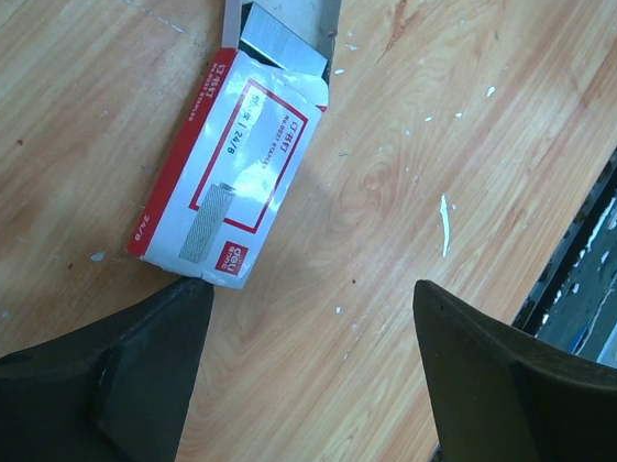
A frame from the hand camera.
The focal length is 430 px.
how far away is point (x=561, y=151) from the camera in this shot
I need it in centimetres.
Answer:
26.6
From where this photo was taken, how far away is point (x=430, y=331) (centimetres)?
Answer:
12.5
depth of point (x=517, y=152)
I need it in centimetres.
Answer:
24.0
